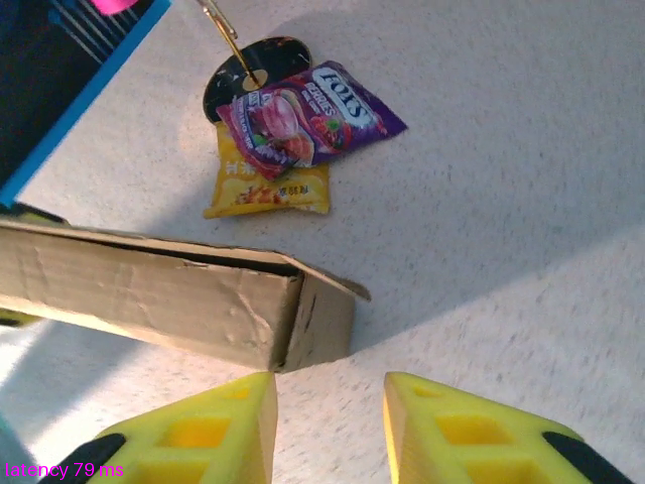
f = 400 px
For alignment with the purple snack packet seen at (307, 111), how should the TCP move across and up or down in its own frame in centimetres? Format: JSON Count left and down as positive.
{"left_cm": 2.0, "down_cm": -1.7}

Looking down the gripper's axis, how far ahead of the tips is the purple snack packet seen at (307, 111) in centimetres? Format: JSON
{"answer_cm": 35.6}

